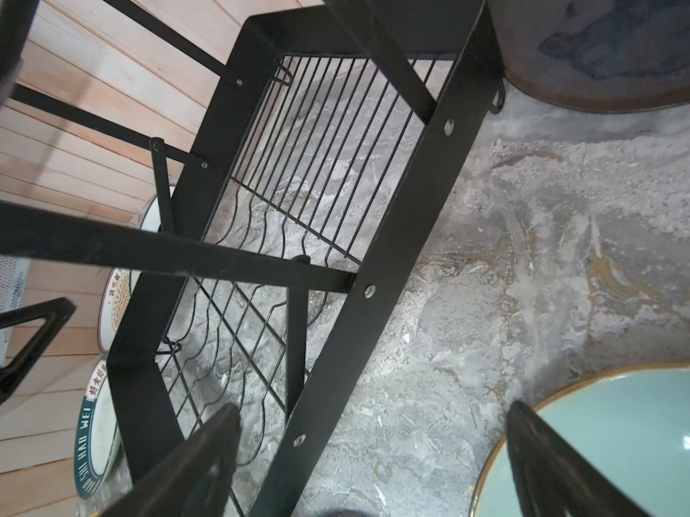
- end effector centering move for the black dish rack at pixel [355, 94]: Left by 1.1 cm, then up by 9.1 cm
- TCP to the black dish rack along tool axis: 25.4 cm
